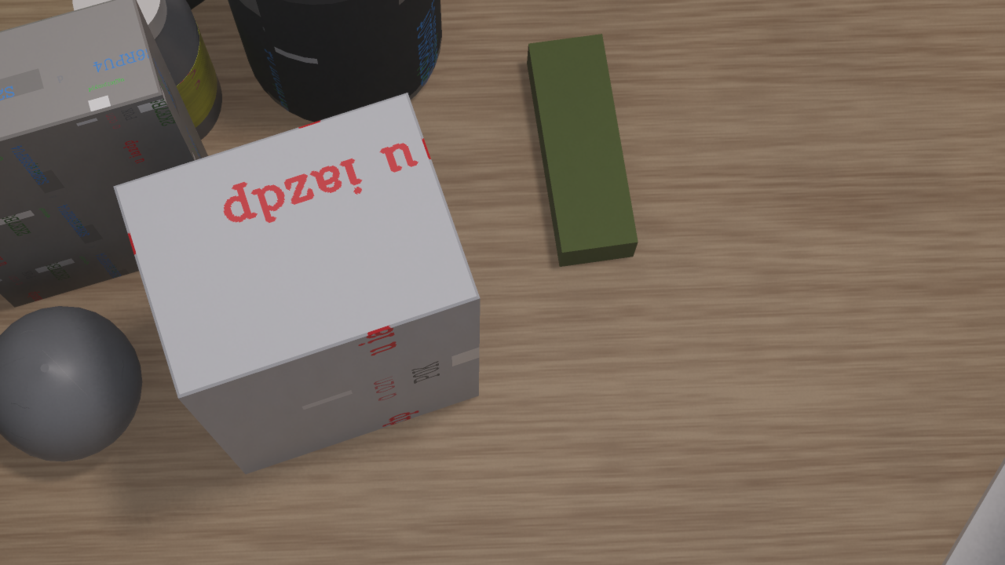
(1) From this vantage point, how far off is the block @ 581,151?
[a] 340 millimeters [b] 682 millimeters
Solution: [b] 682 millimeters
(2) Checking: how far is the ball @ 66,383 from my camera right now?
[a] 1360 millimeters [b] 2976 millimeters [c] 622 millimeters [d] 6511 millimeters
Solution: [c] 622 millimeters
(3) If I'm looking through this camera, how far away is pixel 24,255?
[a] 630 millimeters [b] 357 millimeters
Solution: [a] 630 millimeters
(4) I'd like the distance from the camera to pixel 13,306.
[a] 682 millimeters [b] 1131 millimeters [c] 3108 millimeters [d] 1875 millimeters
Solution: [a] 682 millimeters
